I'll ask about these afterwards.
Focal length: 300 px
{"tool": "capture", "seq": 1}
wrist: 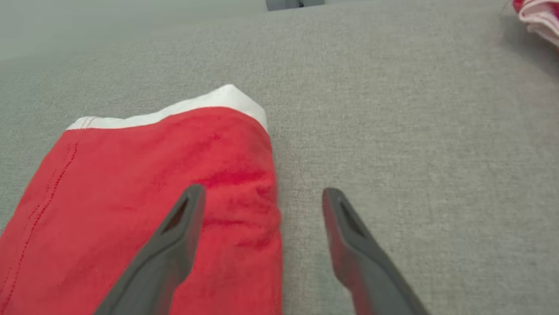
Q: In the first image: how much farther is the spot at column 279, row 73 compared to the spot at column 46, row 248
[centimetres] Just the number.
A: 10.6
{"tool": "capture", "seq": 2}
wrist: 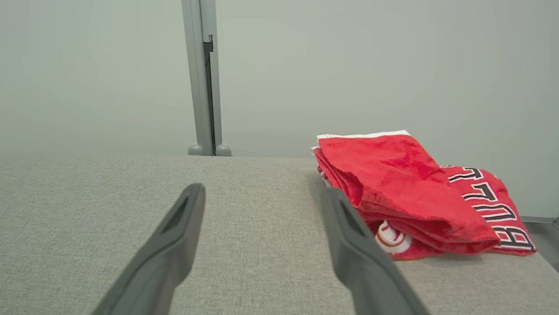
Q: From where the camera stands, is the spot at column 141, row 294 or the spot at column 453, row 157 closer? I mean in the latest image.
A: spot at column 141, row 294
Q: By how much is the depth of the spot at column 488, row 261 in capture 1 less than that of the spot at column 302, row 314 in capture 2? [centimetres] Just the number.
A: 8.3
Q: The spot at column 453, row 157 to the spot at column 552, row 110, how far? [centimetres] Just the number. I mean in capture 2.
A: 23.2
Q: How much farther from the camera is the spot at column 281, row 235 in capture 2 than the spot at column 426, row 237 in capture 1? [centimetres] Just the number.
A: 14.9
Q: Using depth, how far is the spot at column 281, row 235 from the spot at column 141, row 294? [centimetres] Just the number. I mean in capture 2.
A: 25.0
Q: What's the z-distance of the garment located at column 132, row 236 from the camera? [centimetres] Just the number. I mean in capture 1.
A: 14.0
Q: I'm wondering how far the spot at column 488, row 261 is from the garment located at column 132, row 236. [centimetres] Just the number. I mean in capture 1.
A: 17.6
